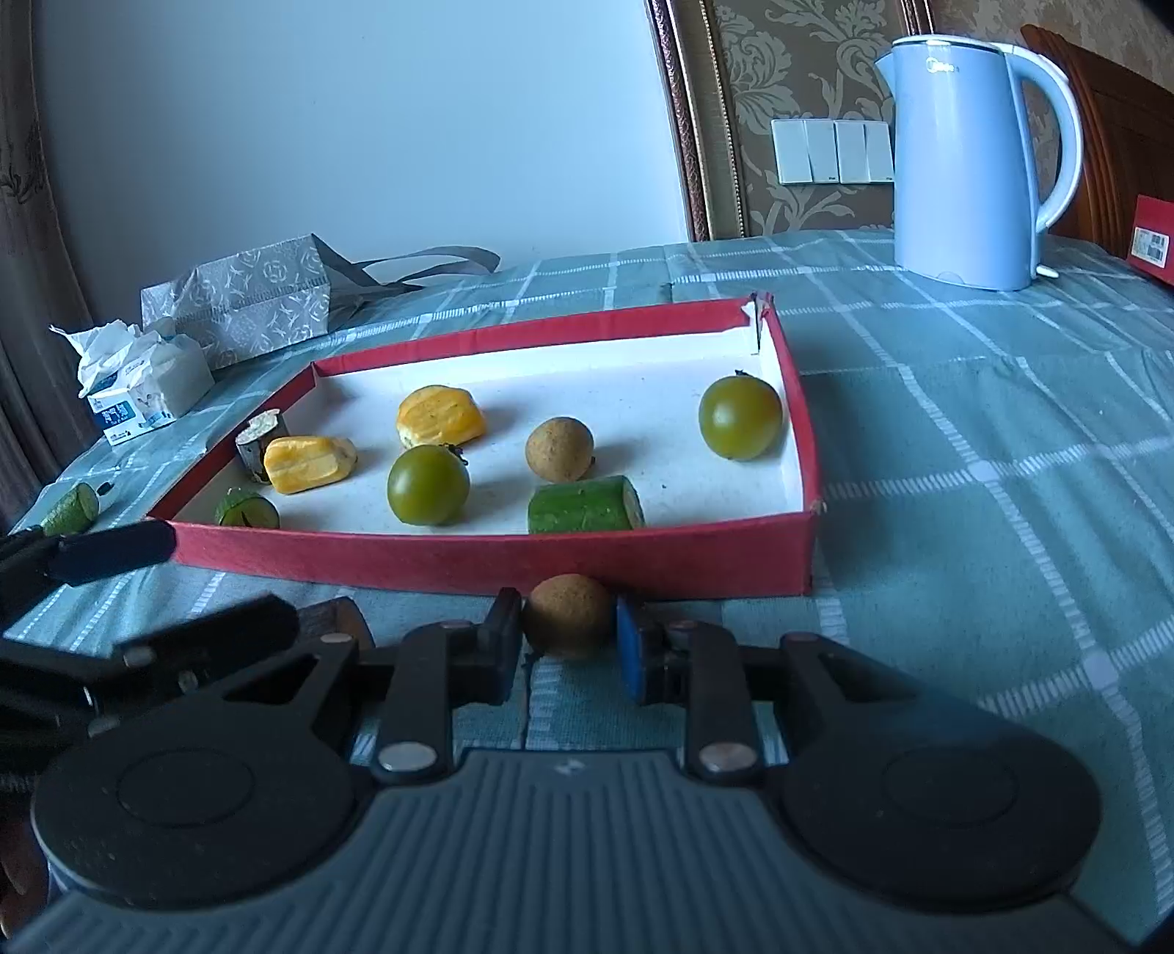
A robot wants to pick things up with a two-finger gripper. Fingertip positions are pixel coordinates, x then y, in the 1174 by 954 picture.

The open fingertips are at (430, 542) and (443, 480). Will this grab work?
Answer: Yes

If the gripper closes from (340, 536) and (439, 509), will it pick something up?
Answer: No

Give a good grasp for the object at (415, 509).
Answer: [[384, 545], [484, 473]]

